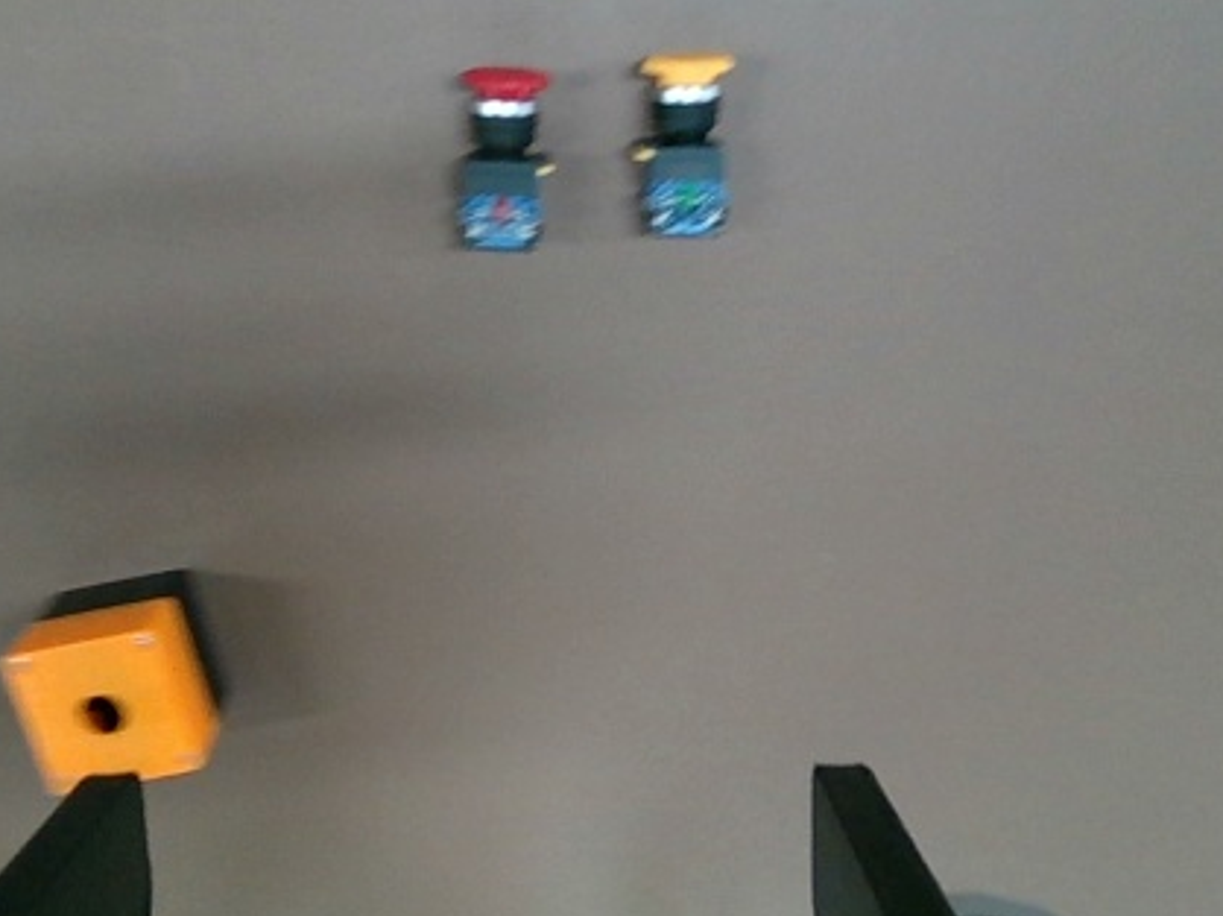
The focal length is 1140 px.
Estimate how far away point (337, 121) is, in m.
0.51
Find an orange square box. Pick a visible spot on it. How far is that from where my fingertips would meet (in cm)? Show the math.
Where the fingertips would meet: at (479, 788), depth ~ 16.4 cm
Orange square box: at (115, 697), depth ~ 52.3 cm
Ahead = object depth - fingertip depth = 52.3 - 16.4 = 35.9 cm
Right of the fingertips ~ -19.3 cm
Down from the fingertips ~ 9.0 cm
Straight-line distance = sqrt(ahead**2 + right**2 + down**2) = sqrt(35.9**2 + (-19.3)**2 + 9.0**2) = 41.7 cm
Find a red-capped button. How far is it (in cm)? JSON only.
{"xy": [498, 162], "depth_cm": 49.0}
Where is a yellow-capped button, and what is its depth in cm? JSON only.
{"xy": [683, 144], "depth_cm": 50.0}
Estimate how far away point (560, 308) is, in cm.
53.9
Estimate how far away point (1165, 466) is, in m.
0.57
